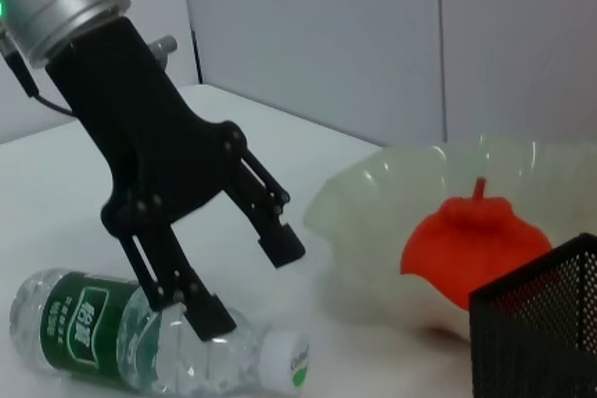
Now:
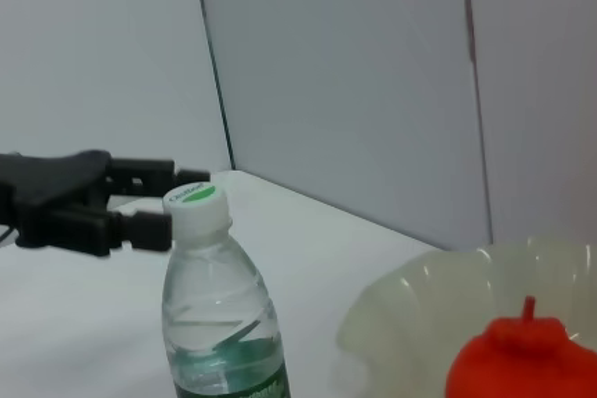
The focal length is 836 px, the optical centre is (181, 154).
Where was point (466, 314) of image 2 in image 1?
[420, 203]
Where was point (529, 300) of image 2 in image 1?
[480, 180]
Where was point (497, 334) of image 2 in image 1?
[450, 211]
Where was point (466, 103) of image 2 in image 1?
[428, 11]
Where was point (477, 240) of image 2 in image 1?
[432, 142]
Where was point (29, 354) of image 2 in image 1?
[10, 244]
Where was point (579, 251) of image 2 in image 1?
[526, 146]
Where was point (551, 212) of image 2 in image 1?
[502, 113]
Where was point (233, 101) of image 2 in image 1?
[203, 16]
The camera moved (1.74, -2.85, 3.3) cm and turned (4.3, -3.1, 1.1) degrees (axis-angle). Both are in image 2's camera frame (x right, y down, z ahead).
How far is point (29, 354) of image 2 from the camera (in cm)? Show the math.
In image 1: (10, 244)
Lens distortion: small
Corrected for the turn = (10, 244) rotated by (-4.3, 3.1, -1.1) degrees = (57, 310)
Disparity in y = 310 - 354 = -44 px
Pixels from centre = 310 - 154 = 156 px
Depth = (focal length * move down - pixels from centre * move ahead) / disparity = (836 * (-2.85) - 156 * 3.3) / (-44) = (-2382.6 - 514.8) / (-44) = -2897.4 / (-44) = 65.9 cm
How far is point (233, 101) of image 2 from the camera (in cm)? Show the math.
In image 1: (203, 16)
Lens distortion: small
Corrected for the turn = (203, 16) rotated by (-4.3, 3.1, -1.1) degrees = (246, 79)
Disparity in y = 79 - 101 = -22 px
Pixels from centre = 79 - 154 = -75 px
Depth = (focal length * move down - pixels from centre * move ahead) / disparity = (836 * (-2.85) - (-75) * 3.3) / (-22) = (-2382.6 - (-247.5)) / (-22) = -2135.1 / (-22) = 97.0 cm
